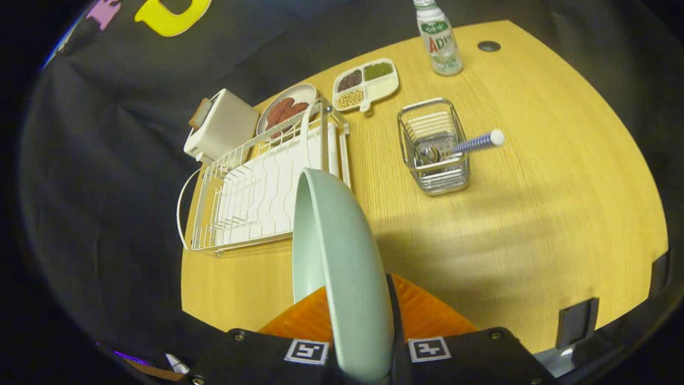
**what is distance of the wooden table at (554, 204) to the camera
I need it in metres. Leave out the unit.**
0.210

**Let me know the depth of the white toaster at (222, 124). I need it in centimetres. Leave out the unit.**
53.8

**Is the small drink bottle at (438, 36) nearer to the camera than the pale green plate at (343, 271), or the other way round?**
pale green plate

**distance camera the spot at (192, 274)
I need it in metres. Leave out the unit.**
0.598

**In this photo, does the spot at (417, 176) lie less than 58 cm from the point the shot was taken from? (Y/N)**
Y

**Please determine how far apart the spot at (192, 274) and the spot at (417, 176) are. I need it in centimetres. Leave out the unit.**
71.9

